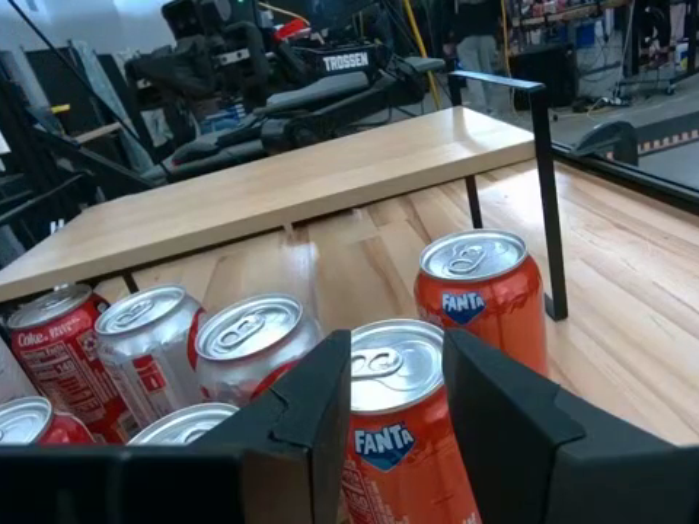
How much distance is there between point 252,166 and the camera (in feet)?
1.531

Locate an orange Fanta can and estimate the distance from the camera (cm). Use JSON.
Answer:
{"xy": [396, 422], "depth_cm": 16.0}

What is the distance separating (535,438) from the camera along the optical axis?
63mm

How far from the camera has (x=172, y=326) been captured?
271mm

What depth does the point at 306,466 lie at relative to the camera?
6.1 centimetres

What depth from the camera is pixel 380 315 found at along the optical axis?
44.0 centimetres

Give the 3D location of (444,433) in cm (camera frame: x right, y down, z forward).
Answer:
(3.4, 6.1, 16.5)

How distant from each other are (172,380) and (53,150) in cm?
54.8

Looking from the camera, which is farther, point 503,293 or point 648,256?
point 648,256

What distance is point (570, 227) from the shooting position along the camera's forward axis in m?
0.498

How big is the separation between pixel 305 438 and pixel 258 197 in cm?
31.3

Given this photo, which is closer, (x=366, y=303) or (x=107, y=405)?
(x=107, y=405)

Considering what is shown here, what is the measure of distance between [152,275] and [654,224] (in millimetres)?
633

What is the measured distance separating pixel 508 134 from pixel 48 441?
327 mm

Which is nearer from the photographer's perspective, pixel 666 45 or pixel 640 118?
pixel 640 118

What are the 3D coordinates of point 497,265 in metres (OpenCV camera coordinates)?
(0.073, 0.002, 0.230)

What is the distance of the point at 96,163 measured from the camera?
668mm

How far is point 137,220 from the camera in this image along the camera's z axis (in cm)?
38.5
